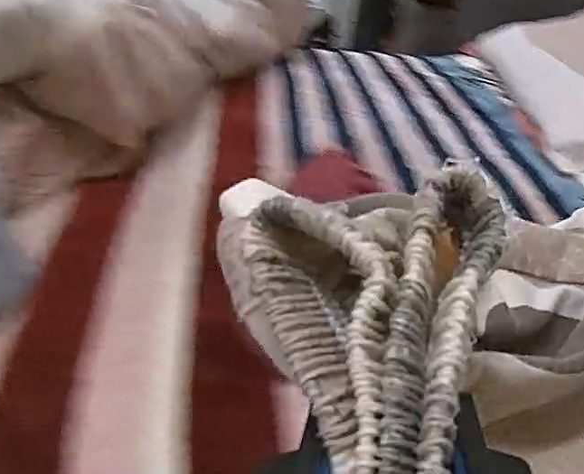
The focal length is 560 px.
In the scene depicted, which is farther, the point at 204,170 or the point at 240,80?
the point at 240,80

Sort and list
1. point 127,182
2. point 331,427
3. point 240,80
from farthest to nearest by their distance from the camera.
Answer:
point 240,80, point 127,182, point 331,427

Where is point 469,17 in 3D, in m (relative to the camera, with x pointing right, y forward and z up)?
(0.460, 1.364, 0.603)

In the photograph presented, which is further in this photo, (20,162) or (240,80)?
(240,80)

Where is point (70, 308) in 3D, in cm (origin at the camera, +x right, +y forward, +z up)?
(-19.8, 46.1, -6.0)

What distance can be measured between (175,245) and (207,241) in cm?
3.3

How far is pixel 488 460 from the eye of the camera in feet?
0.27

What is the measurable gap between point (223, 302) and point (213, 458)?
167 mm

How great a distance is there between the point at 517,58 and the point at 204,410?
1022 millimetres

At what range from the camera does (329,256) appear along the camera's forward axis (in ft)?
0.38

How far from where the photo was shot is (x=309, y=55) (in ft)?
3.98

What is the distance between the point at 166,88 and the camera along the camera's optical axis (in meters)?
0.69

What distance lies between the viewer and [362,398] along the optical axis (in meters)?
0.09

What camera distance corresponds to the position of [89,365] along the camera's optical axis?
0.41 meters

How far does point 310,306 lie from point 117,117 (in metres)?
0.56

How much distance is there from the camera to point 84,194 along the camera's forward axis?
0.62 m

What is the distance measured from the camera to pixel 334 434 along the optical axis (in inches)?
3.64

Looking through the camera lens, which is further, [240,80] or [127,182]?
[240,80]

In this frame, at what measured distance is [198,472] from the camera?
1.113ft

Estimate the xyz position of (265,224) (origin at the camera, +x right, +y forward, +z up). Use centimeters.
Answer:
(-0.6, 11.8, 0.3)

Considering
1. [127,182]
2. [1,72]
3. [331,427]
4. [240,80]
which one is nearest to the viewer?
[331,427]

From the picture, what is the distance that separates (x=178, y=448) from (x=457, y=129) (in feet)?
2.40

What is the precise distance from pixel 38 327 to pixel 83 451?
0.14 meters
